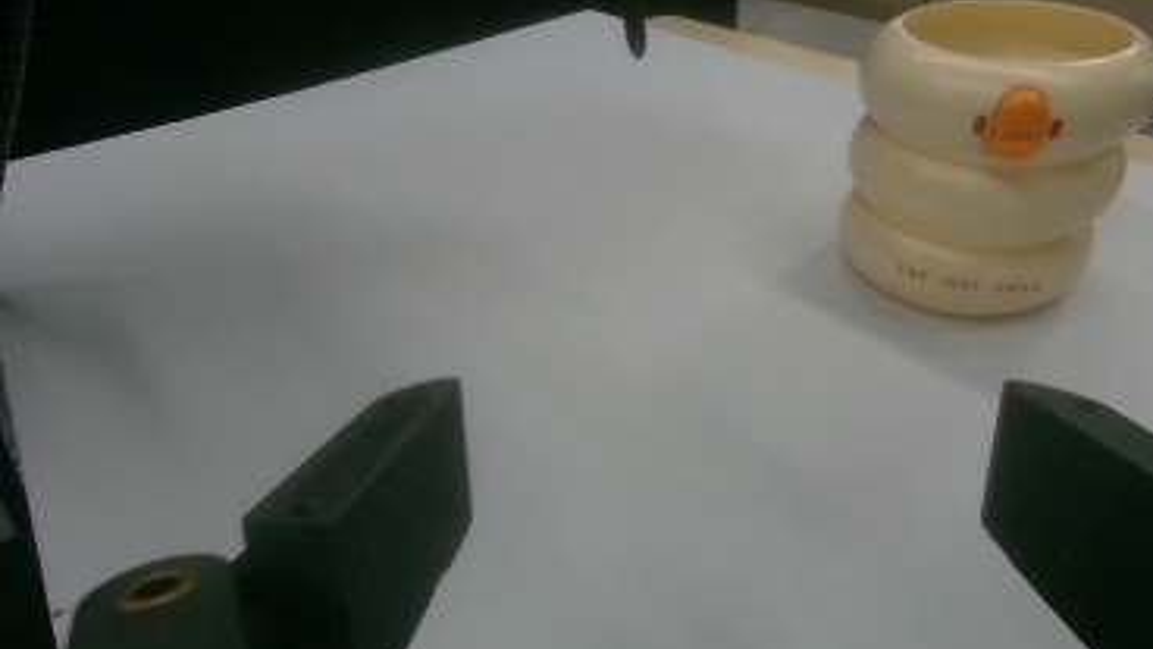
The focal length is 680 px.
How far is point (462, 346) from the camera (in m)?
0.282
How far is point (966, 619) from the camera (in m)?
0.183
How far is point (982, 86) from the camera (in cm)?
21.8
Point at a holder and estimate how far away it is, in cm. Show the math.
Pixel: (1004, 155)
Opposite edges: (854, 138), (1124, 175)
Size in pixels = √((1124 − 854)² + (175 − 138)²) = 273 px
Actual size ≈ 9.7 cm
Distance = focal length × actual size ÷ size in pixels = 680 × 9.7 ÷ 273 = 24.2 cm
